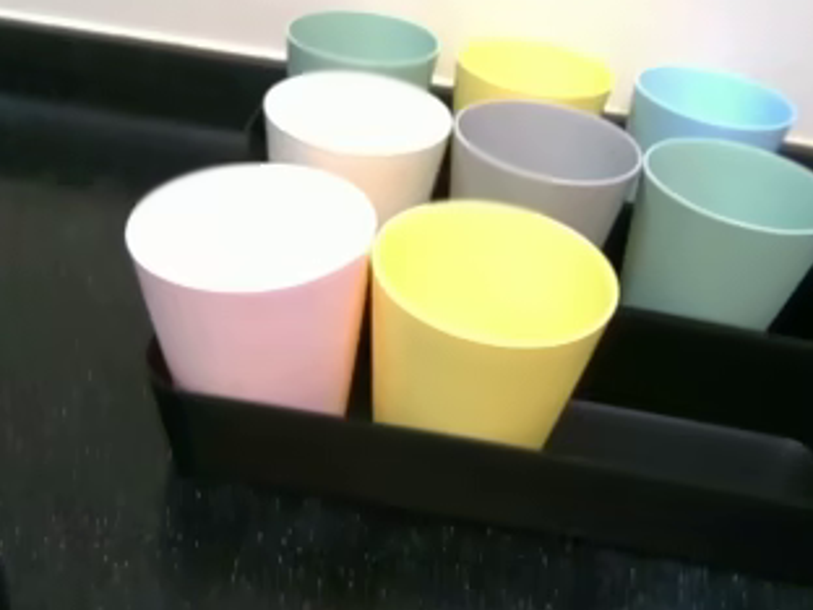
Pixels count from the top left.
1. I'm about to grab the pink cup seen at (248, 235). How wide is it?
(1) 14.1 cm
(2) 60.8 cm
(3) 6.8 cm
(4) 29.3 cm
3
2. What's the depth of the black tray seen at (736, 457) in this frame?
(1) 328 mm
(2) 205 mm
1
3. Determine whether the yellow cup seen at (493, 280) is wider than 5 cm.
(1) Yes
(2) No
1
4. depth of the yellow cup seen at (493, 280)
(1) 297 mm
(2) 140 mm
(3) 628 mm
1
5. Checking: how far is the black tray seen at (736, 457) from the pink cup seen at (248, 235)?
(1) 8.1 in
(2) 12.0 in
1
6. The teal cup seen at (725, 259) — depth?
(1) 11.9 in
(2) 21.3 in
1
